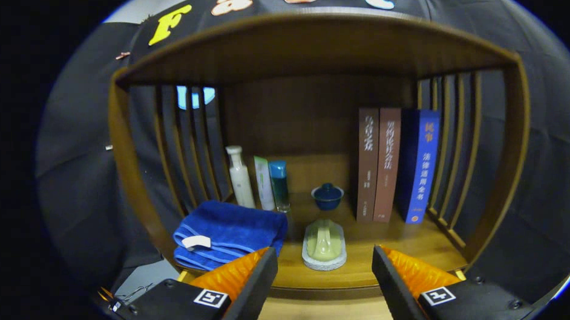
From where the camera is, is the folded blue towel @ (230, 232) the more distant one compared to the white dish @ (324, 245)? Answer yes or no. yes
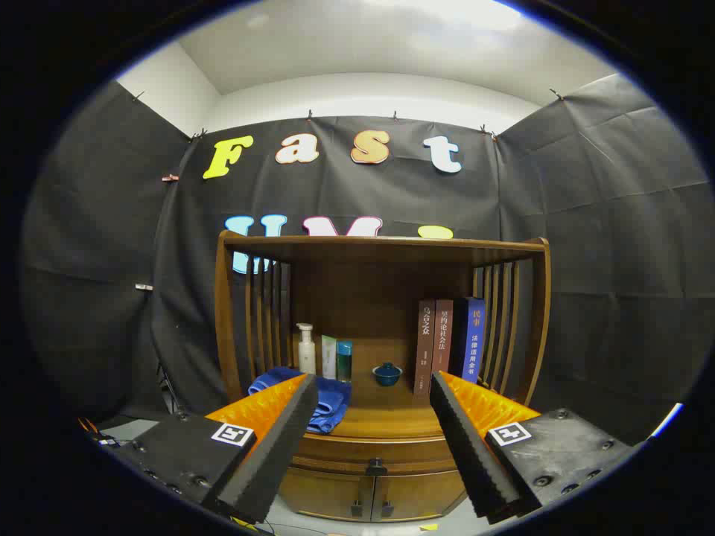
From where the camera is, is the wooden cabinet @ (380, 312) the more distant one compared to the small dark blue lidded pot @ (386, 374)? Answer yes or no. yes
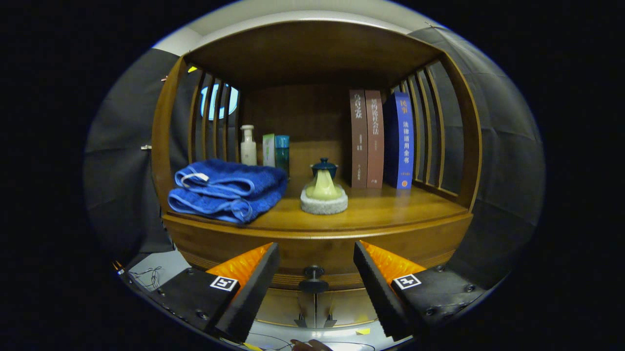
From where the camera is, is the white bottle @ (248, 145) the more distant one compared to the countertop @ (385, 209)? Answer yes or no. yes
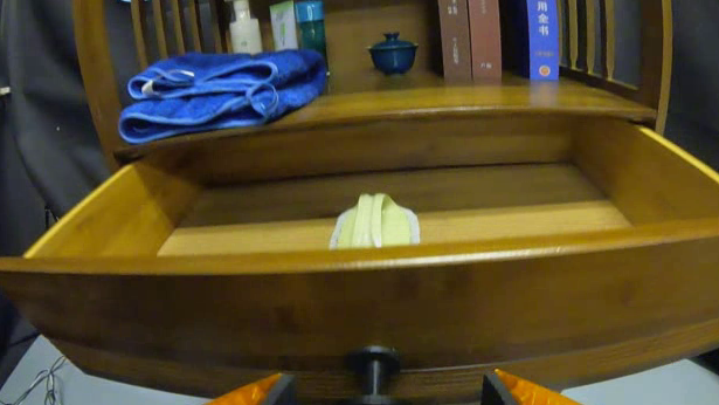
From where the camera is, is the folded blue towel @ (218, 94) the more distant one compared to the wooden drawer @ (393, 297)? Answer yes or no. yes
